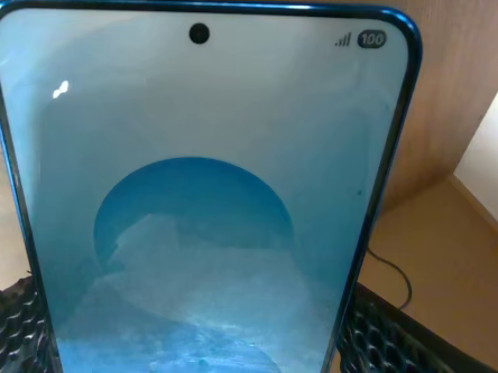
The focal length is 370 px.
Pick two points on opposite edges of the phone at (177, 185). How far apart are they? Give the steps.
Physical size ≈ 7.5 cm
Endpoints: (12, 181), (380, 192)
Apparent size = √((380 - 12)² + (192 - 181)²) = 368 px
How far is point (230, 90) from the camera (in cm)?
6.6
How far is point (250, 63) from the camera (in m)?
0.06
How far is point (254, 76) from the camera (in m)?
0.07
